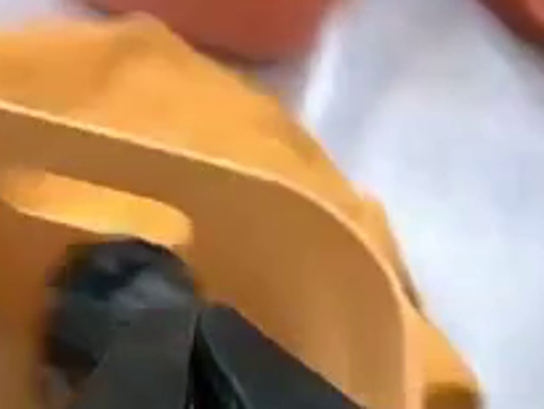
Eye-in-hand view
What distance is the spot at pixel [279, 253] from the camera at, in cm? The depth is 27.3 centimetres.
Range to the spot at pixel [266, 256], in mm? The depth is 276 millimetres.
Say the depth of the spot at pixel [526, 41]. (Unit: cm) 55.0 centimetres.
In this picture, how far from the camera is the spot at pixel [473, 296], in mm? Around 417 millimetres.
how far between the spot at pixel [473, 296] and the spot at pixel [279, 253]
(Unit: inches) That's roughly 6.7 inches.
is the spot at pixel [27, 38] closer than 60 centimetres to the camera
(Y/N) Y
